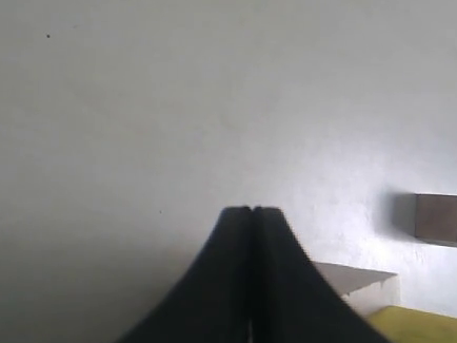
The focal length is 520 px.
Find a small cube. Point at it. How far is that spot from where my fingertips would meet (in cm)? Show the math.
Where the fingertips would meet: at (257, 245), depth ≈ 12.0 cm
Small cube: at (445, 221), depth ≈ 44.2 cm
Forward = object depth - fingertip depth = 44.2 - 12.0 = 32.2 cm
Right of the fingertips ≈ 16.4 cm
Down from the fingertips ≈ 6.4 cm
Total distance = √(forward² + right² + down²) = √(32.2² + 16.4² + 6.4²) = 36.7 cm
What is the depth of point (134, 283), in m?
0.243
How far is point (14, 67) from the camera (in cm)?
21.0
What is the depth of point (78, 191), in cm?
22.6
